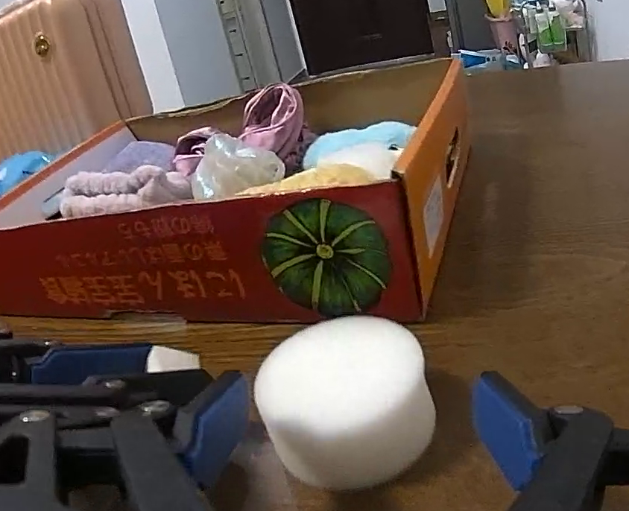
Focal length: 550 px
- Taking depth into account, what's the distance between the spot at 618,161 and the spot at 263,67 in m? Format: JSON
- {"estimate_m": 3.986}
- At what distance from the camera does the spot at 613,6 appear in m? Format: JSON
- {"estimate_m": 1.384}
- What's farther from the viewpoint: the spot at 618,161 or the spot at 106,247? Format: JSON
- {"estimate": "spot at 618,161"}
